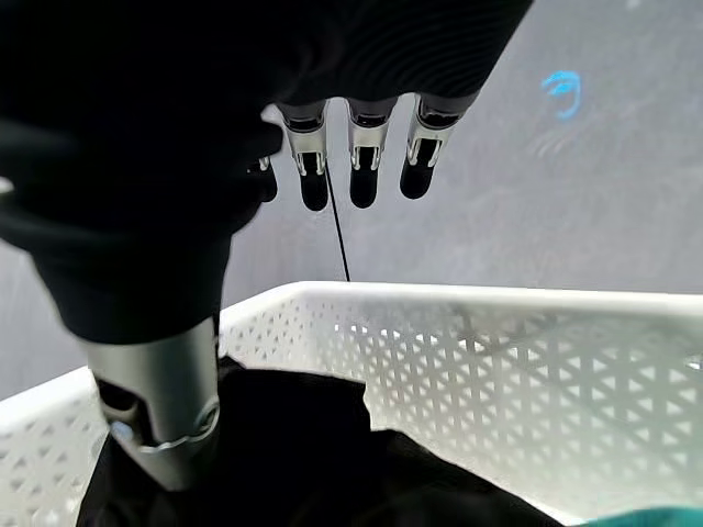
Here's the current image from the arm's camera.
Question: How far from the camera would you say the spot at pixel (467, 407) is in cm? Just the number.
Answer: 26.2

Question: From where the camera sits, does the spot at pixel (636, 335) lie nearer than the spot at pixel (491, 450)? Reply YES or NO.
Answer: YES

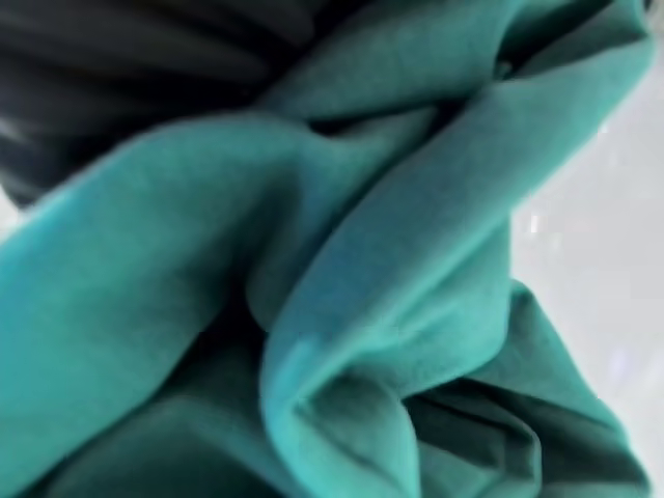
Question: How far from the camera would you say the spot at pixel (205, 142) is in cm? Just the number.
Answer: 6.2

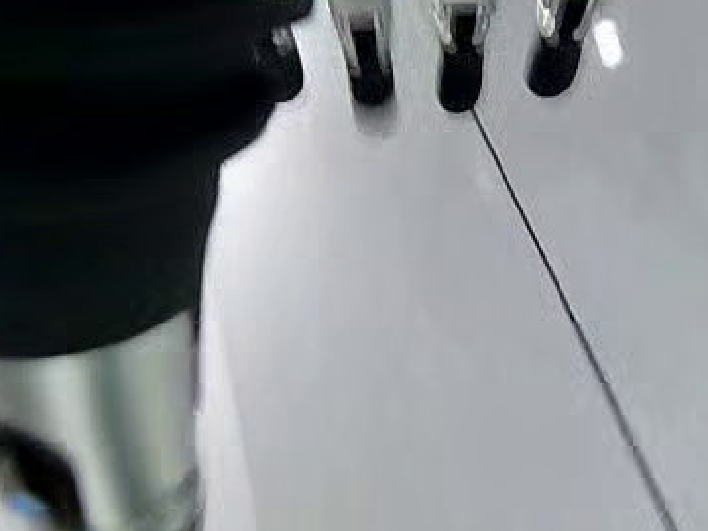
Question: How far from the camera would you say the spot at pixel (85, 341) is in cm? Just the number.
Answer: 6.3

